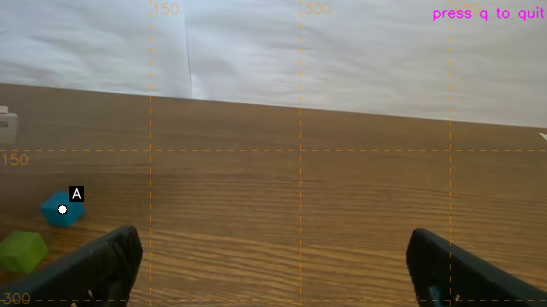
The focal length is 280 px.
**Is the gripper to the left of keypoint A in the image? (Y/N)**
N

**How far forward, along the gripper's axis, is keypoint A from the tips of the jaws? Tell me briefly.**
Roughly 163 millimetres ahead of the tips.

